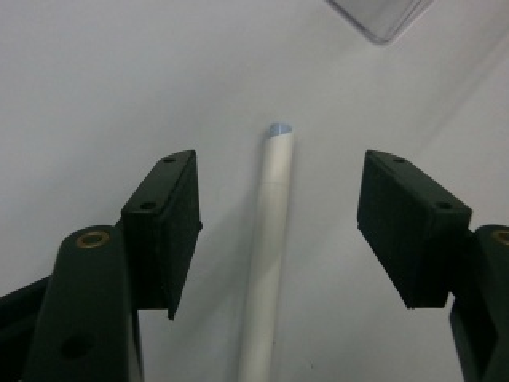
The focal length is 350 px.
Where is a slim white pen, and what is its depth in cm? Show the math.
Position in the image: (276, 165)
Opposite edges: (252, 252), (281, 255)
Size in pixels = √((281 − 252)² + (255 − 252)²) = 29 px
Real size ≈ 1.2 cm
Distance from the camera = focal length × real size ÷ size in pixels = 350 × 1.2 ÷ 29 = 14.5 cm
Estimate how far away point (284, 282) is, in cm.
15.2
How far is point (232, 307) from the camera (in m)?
0.147
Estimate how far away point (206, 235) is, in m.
0.153
